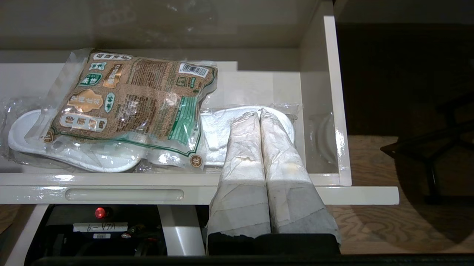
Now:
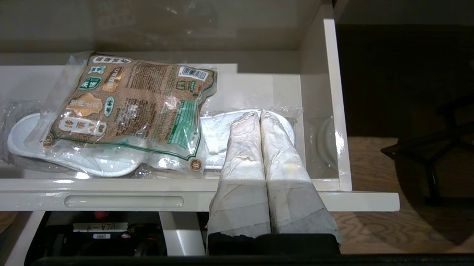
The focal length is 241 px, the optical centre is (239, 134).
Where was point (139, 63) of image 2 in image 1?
[140, 59]
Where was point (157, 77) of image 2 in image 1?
[157, 73]
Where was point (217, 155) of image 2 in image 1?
[218, 151]
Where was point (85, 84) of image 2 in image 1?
[85, 80]
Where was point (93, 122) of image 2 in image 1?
[93, 118]
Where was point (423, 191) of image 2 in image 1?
[423, 190]
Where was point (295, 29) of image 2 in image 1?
[295, 26]
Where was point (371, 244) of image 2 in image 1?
[371, 242]
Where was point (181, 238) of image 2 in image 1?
[181, 236]
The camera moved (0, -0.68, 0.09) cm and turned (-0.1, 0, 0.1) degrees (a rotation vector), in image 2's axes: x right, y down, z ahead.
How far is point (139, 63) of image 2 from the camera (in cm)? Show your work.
In image 1: (140, 59)
Lens distortion: small
With the camera's turn undone = (140, 59) rotated by (0.1, 0, -0.1) degrees = (140, 59)
Parallax in y = 59 − 63 = -4 px, too small to triangulate
Estimated depth ≈ 45.7 cm
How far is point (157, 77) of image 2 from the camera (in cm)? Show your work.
In image 1: (157, 73)
Lens distortion: small
With the camera's turn undone = (157, 73) rotated by (0.1, 0, -0.1) degrees = (157, 73)
Parallax in y = 73 − 77 = -4 px, too small to triangulate
Estimated depth ≈ 44.2 cm
